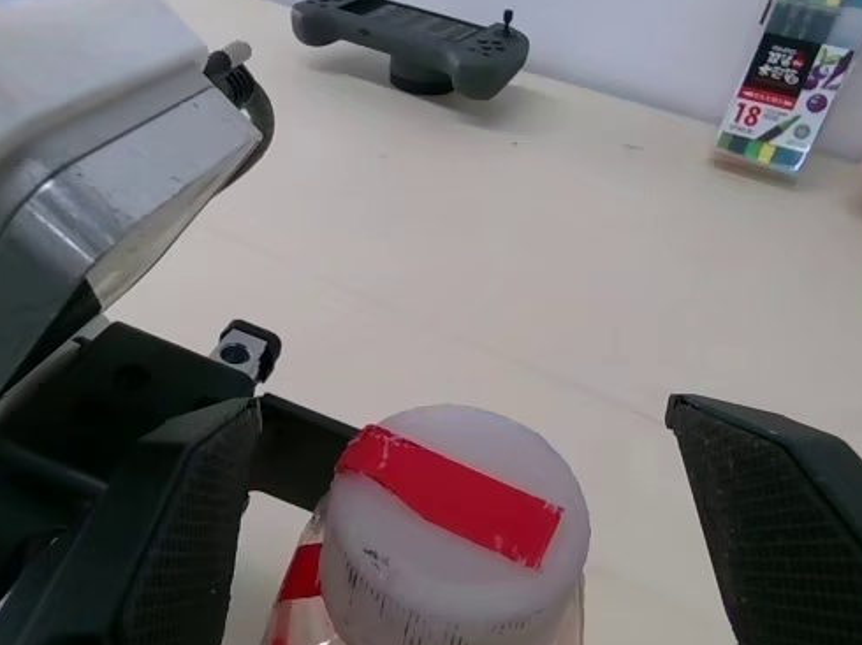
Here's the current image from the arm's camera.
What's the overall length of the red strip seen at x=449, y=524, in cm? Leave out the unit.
3.3

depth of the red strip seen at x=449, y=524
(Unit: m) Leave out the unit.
0.097

